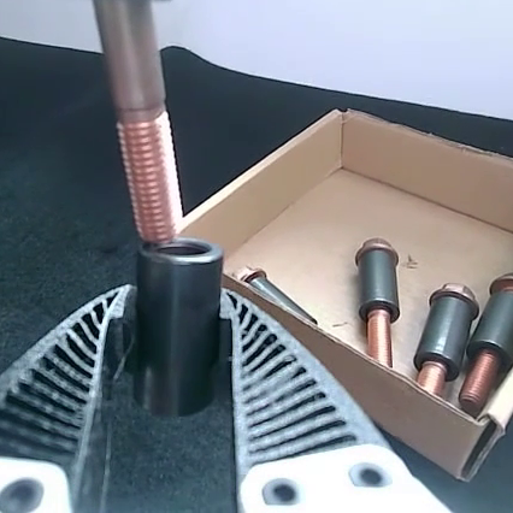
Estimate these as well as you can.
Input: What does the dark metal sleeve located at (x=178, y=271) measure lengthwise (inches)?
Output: Approximately 1.6 inches.
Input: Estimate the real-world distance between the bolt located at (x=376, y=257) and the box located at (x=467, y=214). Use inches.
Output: Approximately 3.1 inches.
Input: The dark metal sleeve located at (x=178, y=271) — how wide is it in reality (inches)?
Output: Approximately 0.7 inches.
